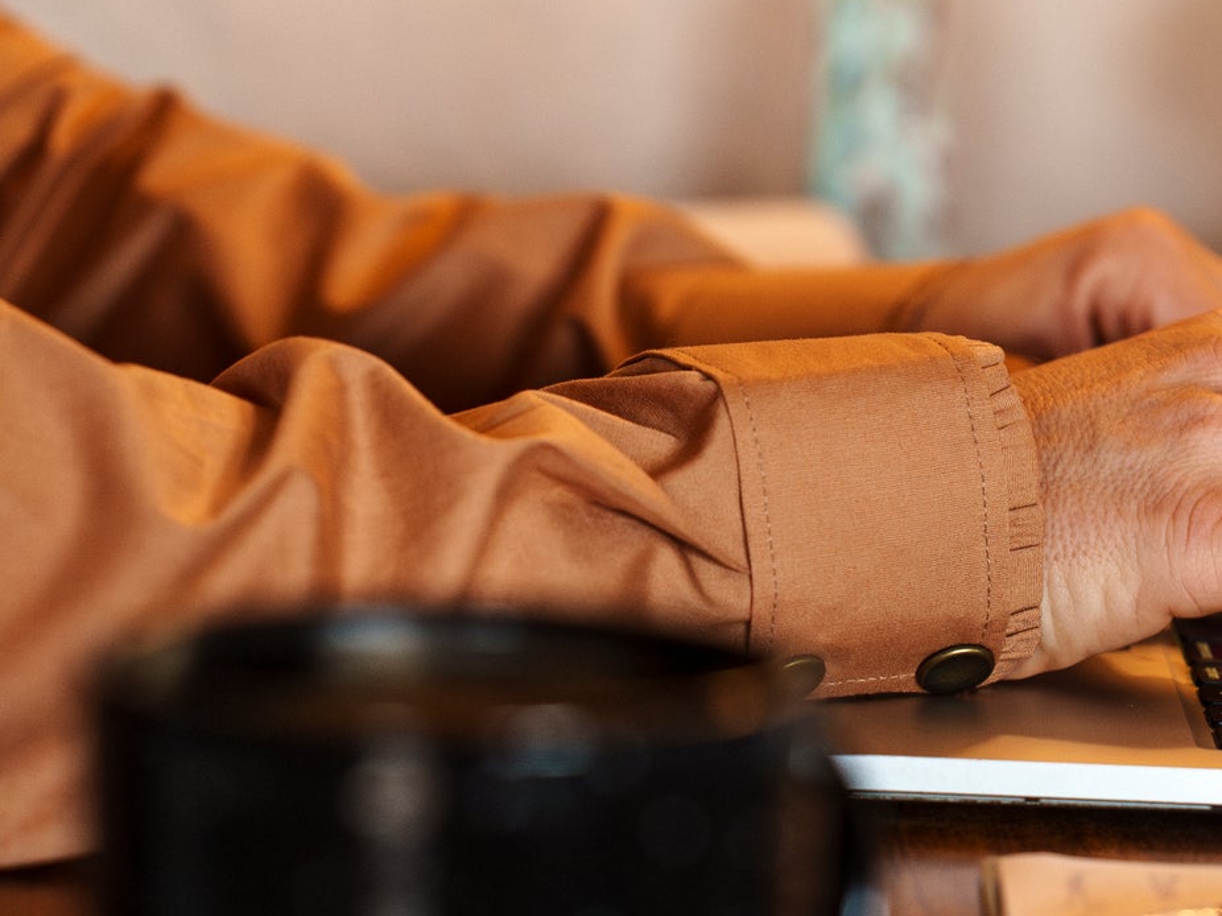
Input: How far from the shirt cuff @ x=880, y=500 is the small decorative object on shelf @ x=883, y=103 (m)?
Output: 0.704 m.
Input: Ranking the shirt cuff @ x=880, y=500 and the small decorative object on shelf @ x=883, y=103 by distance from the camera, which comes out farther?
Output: The small decorative object on shelf.
